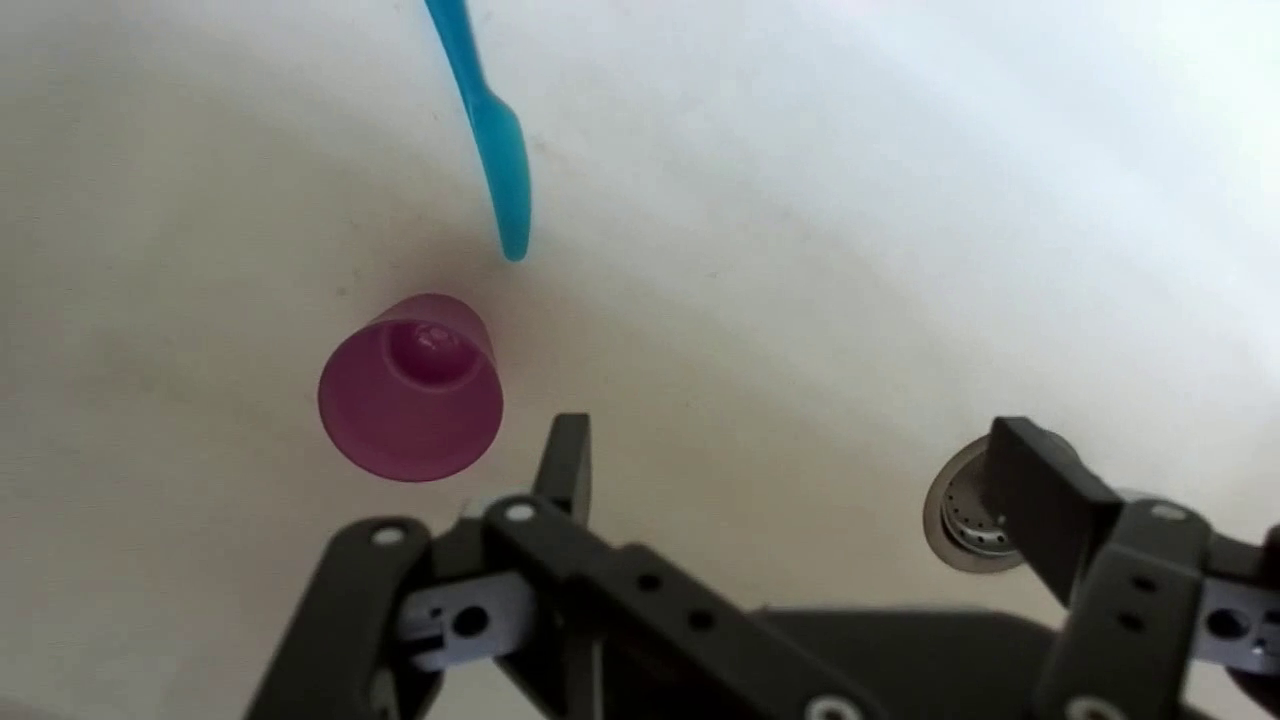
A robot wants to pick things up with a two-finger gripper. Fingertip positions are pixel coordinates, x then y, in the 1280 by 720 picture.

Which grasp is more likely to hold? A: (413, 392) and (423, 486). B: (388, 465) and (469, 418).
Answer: A

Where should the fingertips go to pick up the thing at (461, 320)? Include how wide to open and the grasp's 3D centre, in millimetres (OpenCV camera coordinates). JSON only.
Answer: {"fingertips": [[321, 355], [510, 422]], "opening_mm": 90, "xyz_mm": [-105, 13, 341]}

